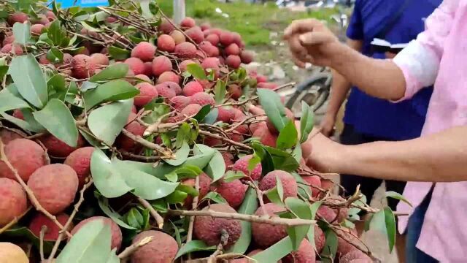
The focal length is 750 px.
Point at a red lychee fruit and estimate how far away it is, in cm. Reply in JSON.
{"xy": [106, 223], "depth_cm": 50.5}
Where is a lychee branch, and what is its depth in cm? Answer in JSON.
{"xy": [246, 217], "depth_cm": 52.6}
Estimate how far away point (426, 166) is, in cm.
73.5
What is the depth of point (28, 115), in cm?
57.3
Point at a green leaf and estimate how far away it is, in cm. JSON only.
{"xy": [245, 225], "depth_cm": 55.7}
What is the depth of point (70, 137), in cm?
54.3
